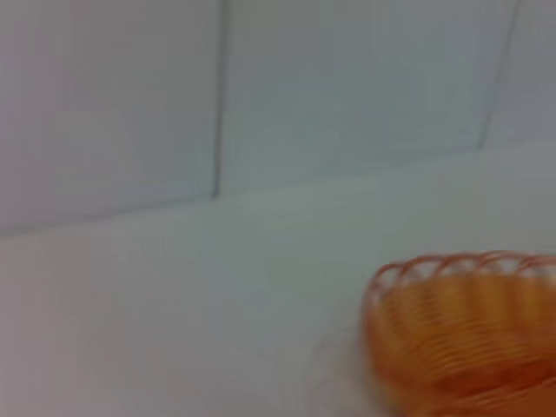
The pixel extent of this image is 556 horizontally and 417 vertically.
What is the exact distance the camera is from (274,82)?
478 millimetres

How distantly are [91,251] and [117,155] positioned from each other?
82 millimetres

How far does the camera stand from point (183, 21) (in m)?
0.409

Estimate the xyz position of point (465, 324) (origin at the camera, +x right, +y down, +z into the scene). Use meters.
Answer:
(0.118, 0.069, 0.326)

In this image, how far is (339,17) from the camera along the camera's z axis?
480 millimetres

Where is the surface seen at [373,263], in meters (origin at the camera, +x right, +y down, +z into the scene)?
(0.081, 0.042, 0.421)

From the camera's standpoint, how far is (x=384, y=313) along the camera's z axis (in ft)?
1.004

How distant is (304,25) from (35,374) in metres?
0.344

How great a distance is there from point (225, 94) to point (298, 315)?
0.684ft

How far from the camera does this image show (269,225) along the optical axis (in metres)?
0.467

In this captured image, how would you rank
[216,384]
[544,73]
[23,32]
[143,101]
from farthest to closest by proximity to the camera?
[544,73]
[143,101]
[23,32]
[216,384]

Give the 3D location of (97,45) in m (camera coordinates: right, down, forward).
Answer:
(-0.126, -0.120, 0.386)

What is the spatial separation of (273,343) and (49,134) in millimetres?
229

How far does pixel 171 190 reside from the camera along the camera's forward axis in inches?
18.75

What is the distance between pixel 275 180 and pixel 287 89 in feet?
0.309

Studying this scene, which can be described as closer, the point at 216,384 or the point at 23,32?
the point at 216,384

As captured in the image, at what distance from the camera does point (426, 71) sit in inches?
22.42

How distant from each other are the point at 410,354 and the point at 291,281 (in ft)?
0.365

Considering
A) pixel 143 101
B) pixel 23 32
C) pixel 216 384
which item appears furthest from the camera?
pixel 143 101

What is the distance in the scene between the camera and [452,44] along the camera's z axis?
57.1 cm

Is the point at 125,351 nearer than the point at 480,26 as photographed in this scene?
Yes

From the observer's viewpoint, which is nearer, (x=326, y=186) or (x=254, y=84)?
(x=254, y=84)

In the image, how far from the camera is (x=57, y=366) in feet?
0.972
